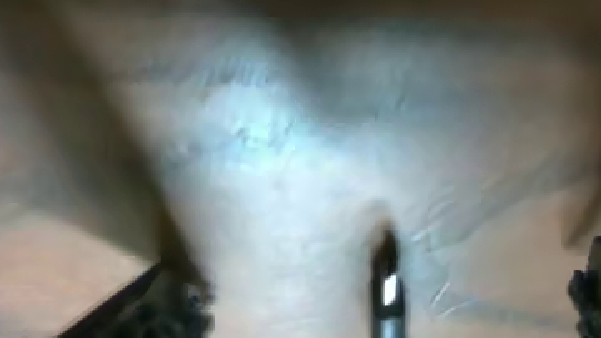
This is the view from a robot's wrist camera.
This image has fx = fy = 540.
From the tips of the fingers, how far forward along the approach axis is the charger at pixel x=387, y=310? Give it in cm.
0.9cm
